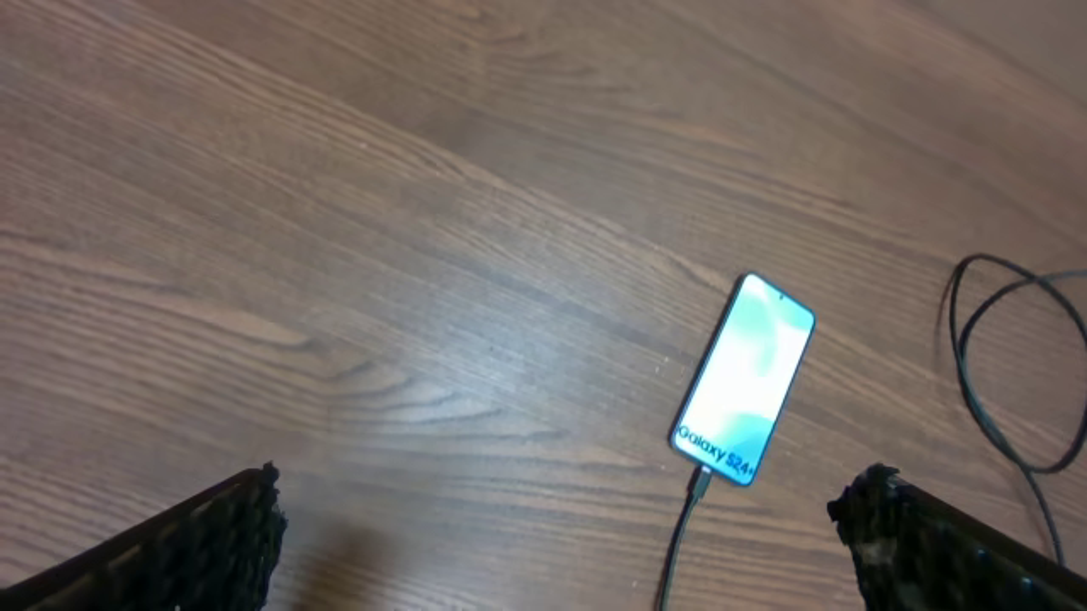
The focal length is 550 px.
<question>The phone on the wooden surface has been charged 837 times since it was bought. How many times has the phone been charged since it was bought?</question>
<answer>The phone has been charged 837 times since it was bought.</answer>
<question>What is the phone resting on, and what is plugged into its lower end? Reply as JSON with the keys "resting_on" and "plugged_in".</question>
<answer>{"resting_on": "brown wooden surface", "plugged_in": "black cable"}</answer>
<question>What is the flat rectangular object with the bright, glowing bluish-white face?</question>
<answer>It is a phone with its screen lit up.</answer>
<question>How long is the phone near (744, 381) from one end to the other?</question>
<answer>~154 mm.</answer>
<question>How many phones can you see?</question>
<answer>You can see one phone.</answer>
